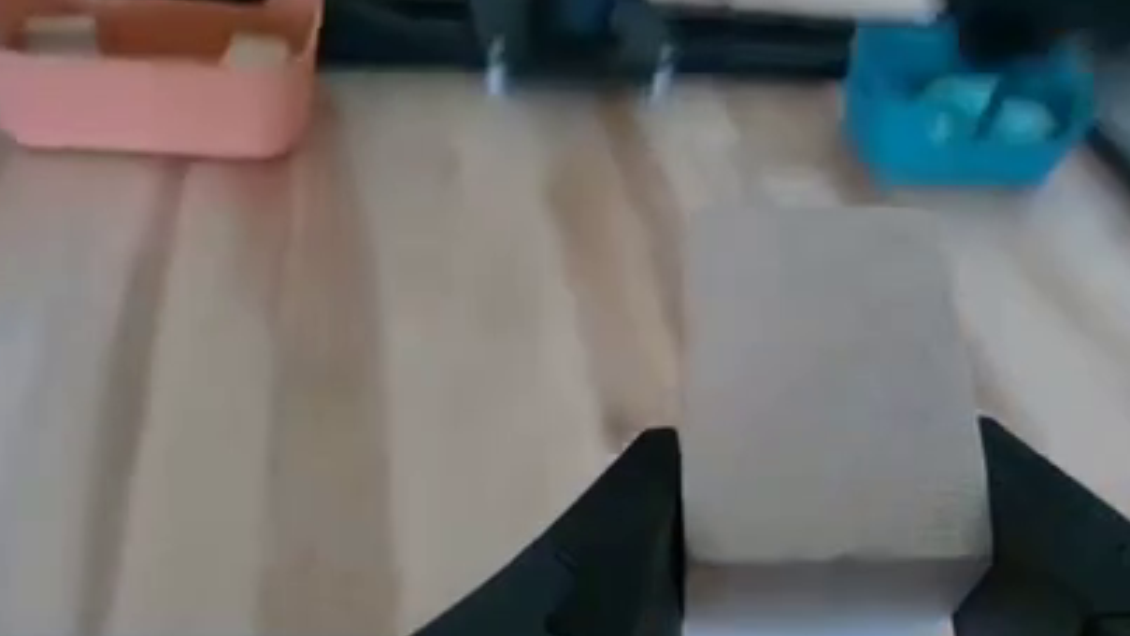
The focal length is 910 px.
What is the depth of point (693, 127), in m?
0.585
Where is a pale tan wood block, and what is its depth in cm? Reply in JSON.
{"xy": [822, 472], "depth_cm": 8.7}
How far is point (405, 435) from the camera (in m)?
0.371
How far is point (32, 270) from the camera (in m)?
0.391
